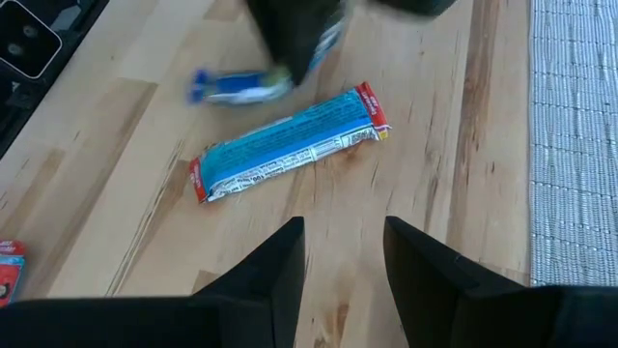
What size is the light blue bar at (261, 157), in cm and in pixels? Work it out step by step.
Real span ≈ 12.6 cm
Edge pixels: (194, 186), (381, 107)
Apparent span = √((381 − 194)² + (186 − 107)²) = 203 px
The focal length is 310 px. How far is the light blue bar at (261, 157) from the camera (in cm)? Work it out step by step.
Distance from the camera = focal length × real span / apparent span = 310 × 12.6 / 203 = 19.2 cm
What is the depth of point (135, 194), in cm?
20.8
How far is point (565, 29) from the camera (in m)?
0.22
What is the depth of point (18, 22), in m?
0.23
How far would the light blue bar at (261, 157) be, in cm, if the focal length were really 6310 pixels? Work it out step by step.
Distance from the camera = focal length × real span / apparent span = 6310 × 12.6 / 203 = 391.7 cm
